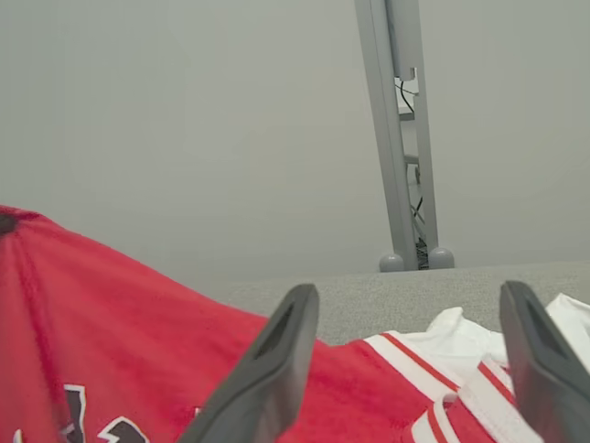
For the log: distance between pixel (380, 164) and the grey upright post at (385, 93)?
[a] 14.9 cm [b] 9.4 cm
b
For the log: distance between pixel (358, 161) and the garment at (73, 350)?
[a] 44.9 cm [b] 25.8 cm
a
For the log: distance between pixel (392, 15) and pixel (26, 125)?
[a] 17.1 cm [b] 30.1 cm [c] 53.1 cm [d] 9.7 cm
c
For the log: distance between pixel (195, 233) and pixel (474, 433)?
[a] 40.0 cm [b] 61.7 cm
b
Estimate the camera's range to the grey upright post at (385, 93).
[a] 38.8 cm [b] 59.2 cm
b
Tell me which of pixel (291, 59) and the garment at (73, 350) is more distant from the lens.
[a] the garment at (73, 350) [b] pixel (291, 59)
b
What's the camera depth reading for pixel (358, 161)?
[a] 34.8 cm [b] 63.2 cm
b
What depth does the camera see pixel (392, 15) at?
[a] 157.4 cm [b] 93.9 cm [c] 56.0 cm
c
